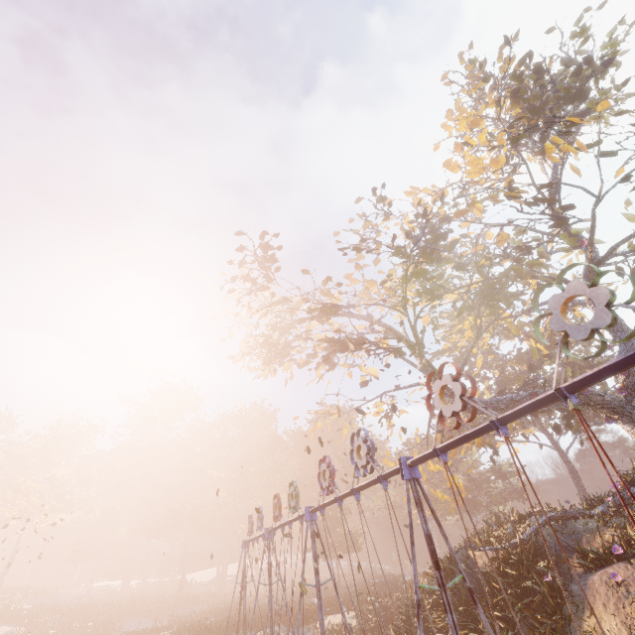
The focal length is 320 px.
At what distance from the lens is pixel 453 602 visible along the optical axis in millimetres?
11828

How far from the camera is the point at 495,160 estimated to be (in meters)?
21.7

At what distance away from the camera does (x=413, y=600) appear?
1443 cm

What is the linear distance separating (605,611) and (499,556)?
4.04 m

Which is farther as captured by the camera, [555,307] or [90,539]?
[90,539]

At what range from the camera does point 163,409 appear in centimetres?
7338

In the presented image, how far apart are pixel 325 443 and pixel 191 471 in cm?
2657

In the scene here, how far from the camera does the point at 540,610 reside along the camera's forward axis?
1034cm

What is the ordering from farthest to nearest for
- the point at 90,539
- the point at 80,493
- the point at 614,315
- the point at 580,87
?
the point at 90,539 → the point at 80,493 → the point at 580,87 → the point at 614,315

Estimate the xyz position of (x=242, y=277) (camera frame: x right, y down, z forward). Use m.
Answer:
(-5.43, -2.91, 23.03)

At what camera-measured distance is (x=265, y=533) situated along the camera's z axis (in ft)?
49.4

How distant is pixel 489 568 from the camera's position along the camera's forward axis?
1273cm

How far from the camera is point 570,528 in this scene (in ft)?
42.5

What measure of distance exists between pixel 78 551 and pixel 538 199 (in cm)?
8137

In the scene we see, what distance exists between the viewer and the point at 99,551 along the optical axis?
57.2 meters

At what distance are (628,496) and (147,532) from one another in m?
67.1

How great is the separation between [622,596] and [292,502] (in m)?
10.4

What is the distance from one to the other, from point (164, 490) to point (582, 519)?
63950 millimetres

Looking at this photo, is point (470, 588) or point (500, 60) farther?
point (500, 60)

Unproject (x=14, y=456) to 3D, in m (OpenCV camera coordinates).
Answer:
(-53.31, 24.52, 55.84)

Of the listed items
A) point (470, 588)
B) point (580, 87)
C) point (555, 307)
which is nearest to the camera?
point (555, 307)

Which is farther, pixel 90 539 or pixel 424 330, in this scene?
pixel 90 539

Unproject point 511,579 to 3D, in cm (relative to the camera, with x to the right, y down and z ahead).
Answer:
(708, 958, 1159)
